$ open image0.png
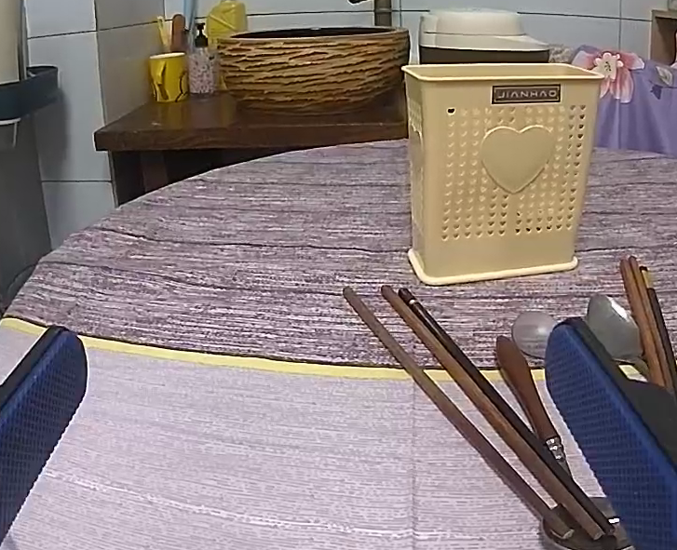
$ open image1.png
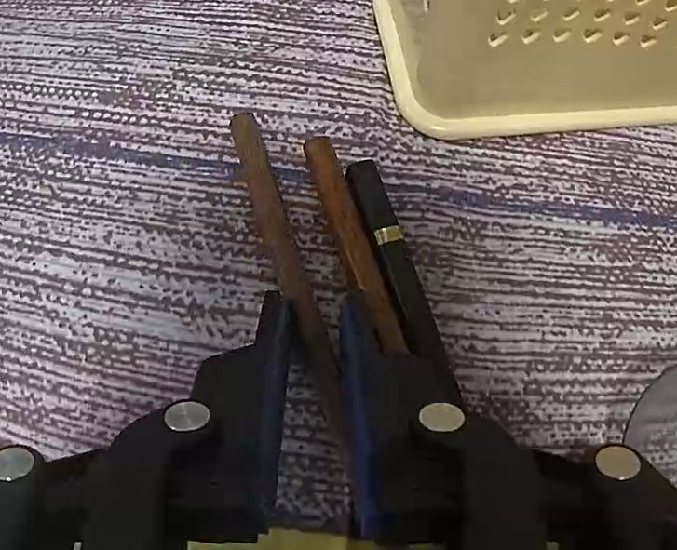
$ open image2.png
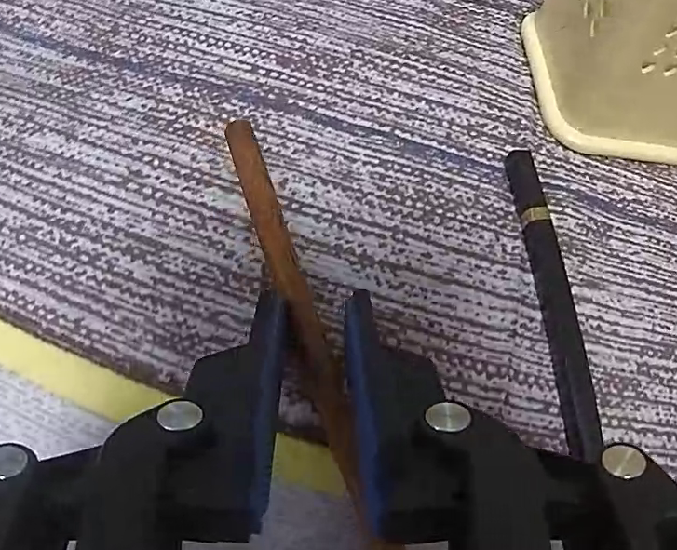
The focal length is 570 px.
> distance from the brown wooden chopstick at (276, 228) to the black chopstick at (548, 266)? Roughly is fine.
7 cm.
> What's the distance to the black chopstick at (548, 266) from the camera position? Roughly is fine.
15 cm.
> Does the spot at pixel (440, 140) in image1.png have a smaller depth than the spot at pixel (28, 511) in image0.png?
Yes.
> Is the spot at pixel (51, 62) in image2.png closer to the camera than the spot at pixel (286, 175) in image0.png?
Yes.
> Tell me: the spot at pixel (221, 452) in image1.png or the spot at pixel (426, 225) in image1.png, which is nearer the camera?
The spot at pixel (221, 452) in image1.png.
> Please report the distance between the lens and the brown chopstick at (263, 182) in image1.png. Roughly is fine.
14 cm.
